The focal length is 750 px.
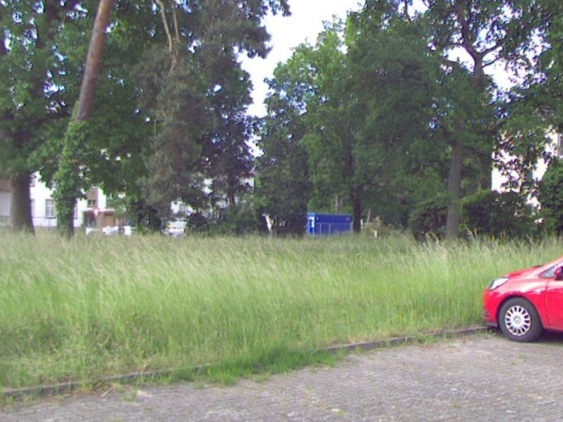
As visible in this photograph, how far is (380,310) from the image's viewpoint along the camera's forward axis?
10.4m

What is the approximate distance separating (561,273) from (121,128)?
21.4 m

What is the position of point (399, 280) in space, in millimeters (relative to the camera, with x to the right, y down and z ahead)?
(1910, 1074, 12064)

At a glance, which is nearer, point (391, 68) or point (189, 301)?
point (189, 301)

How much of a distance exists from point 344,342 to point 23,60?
72.7 feet

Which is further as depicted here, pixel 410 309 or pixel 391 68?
pixel 391 68

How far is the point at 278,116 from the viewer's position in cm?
5678

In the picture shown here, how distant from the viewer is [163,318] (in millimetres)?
8301

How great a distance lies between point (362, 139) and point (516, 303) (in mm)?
23566

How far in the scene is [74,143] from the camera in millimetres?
26665

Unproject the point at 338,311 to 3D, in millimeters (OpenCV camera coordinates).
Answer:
(765, 1288, 10015)

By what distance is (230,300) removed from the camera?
354 inches

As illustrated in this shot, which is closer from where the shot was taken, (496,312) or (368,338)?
(368,338)

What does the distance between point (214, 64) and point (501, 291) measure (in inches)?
655

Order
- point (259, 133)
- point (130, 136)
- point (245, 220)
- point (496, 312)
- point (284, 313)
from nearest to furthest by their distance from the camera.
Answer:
1. point (284, 313)
2. point (496, 312)
3. point (130, 136)
4. point (245, 220)
5. point (259, 133)

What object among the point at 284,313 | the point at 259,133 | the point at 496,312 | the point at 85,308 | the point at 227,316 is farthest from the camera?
the point at 259,133

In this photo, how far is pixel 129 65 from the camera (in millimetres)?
26093

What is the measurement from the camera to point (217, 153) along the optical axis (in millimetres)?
56653

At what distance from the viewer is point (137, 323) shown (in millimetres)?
8121

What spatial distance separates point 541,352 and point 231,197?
48831 millimetres

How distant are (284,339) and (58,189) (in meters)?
20.2

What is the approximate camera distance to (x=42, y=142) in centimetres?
2839

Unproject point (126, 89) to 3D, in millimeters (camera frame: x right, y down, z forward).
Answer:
(-5748, -4333, 28050)
